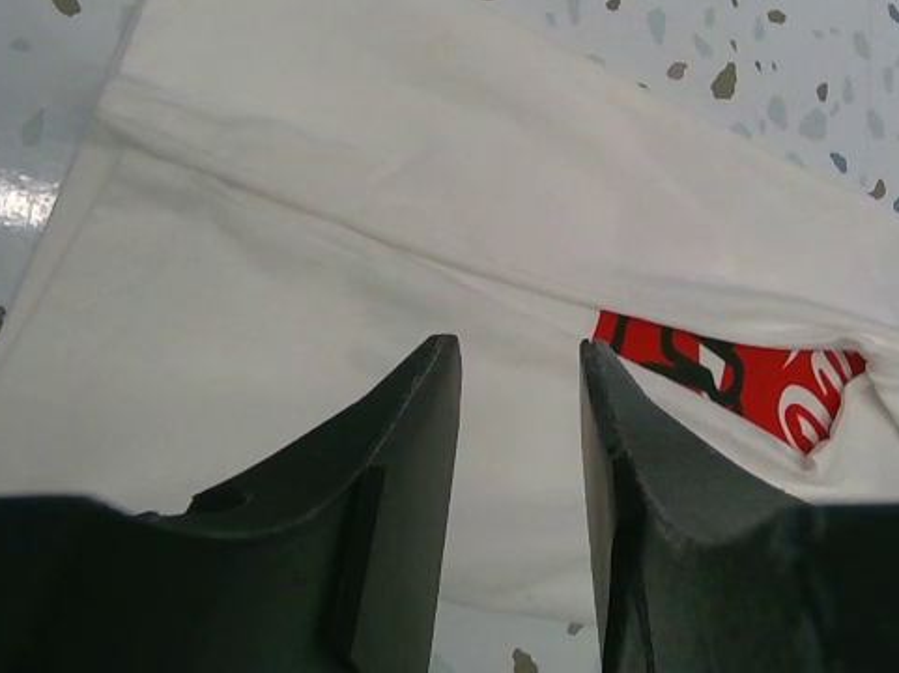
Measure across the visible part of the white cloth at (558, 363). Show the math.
Physical size ≈ 24.9 cm
Edges: (460, 599), (667, 105)
Apparent size = √((667 − 460)² + (599 − 105)²) = 536 px
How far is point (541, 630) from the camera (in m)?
0.32
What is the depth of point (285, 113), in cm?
29.1
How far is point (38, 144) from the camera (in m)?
0.25
